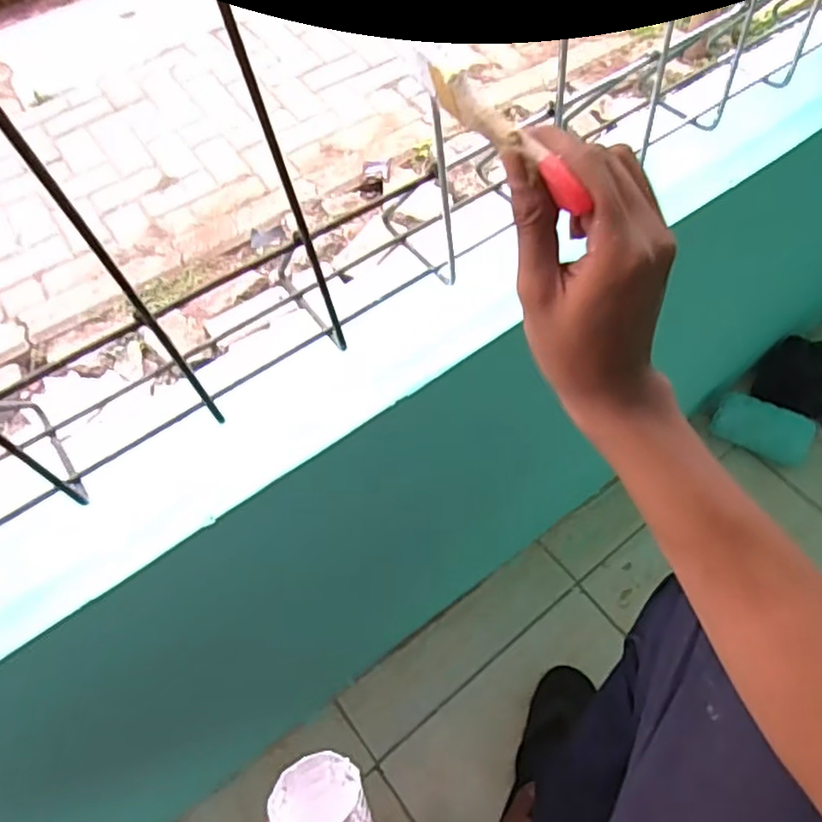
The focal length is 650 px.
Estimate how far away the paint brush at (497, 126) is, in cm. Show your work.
Edge pixels: (421, 59), (591, 210)
True span across the view ≈ 10.5 cm
Apparent span = √((591 - 421)² + (210 - 59)²) = 227 px
Depth = focal length × true span / apparent span = 650 × 10.5 / 227 = 30.1 cm
